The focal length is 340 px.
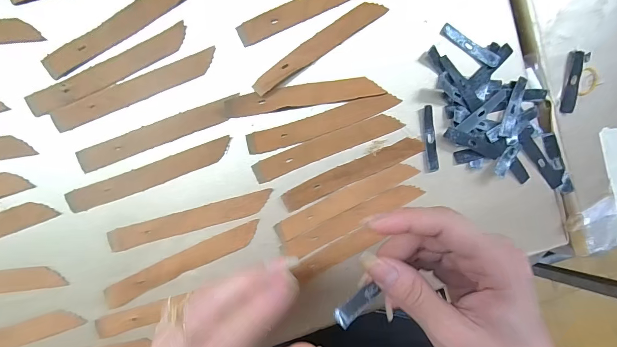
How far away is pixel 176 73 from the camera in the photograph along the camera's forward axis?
255mm

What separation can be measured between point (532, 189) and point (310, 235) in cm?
19.5

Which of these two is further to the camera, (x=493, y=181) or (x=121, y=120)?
(x=493, y=181)

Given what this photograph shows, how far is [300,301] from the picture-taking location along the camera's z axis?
276 mm

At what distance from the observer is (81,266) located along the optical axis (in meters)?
0.257

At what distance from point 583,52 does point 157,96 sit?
34.8 centimetres

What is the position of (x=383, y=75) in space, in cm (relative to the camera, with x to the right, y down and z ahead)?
(6.0, -7.9, 27.1)

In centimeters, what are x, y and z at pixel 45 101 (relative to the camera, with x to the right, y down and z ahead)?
(-18.9, -5.2, 24.2)

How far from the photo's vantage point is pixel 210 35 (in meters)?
0.253

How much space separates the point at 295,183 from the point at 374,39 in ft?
0.427

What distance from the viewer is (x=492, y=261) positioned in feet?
0.541

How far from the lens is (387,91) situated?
270mm

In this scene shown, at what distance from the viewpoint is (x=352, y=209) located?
0.906 ft

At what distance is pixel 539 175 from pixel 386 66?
0.161 m

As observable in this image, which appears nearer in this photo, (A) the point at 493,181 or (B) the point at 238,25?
(B) the point at 238,25

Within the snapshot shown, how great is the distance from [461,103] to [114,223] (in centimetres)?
29.0

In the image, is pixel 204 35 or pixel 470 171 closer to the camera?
pixel 204 35

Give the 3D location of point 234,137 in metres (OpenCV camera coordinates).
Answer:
(-0.057, -0.028, 0.261)

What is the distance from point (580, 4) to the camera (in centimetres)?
28.6

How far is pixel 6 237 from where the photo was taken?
0.819 ft

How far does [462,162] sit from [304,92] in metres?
0.143
